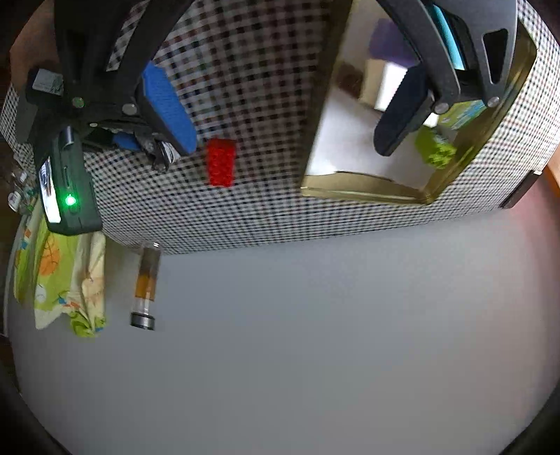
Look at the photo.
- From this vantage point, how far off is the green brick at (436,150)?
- 17.9 cm
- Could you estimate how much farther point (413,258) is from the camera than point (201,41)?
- 27.7 cm
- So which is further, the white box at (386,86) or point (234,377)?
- point (234,377)
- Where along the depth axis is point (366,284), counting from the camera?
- 39.8 cm
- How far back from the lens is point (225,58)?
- 14.4 cm
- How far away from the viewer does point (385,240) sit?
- 43.5 cm
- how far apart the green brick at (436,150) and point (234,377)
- 50.8 cm
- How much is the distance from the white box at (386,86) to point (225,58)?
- 13.4 cm
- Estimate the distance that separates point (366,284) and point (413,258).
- 12.3 cm
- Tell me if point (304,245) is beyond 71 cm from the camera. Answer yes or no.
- no
